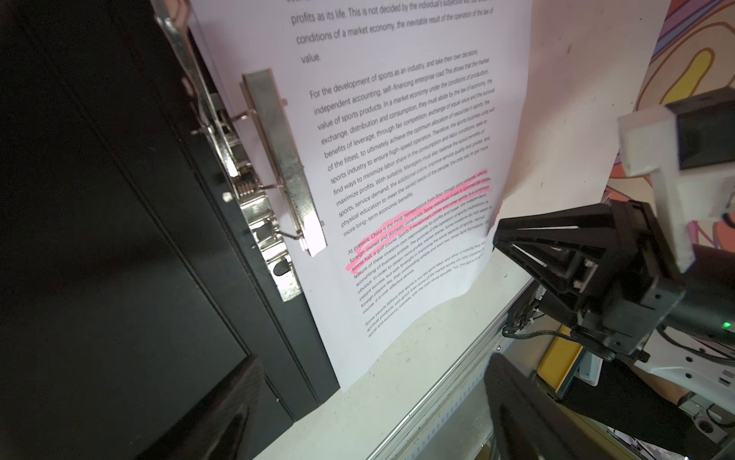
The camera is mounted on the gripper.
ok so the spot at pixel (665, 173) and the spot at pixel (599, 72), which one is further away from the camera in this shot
The spot at pixel (599, 72).
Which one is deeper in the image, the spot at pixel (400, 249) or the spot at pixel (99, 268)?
The spot at pixel (400, 249).
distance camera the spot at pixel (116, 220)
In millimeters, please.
Around 93 mm.
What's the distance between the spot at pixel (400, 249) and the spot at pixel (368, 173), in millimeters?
Around 68 mm.
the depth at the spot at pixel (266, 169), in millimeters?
Around 117 mm.
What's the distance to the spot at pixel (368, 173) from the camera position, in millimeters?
Around 153 mm.
